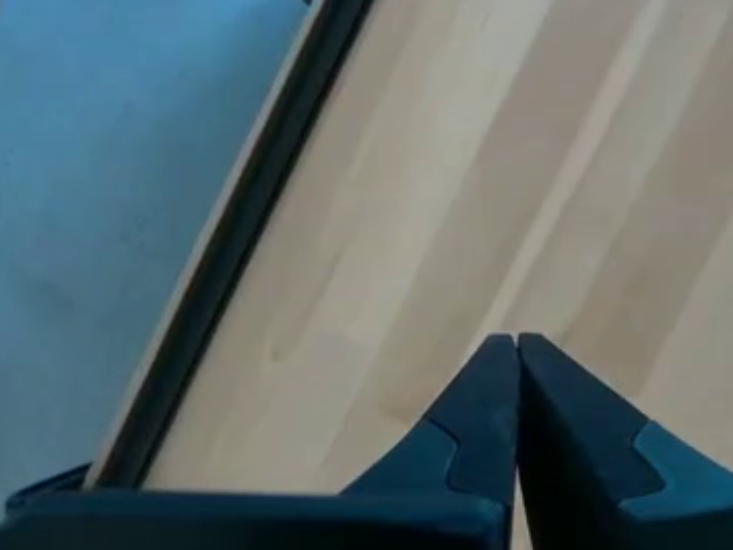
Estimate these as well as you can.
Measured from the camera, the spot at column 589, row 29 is 36.0 cm away.
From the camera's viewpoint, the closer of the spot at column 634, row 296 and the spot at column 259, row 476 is the spot at column 634, row 296.
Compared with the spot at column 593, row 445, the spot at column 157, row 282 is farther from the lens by 136.5 cm.
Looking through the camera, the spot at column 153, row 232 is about 143.7 cm away.
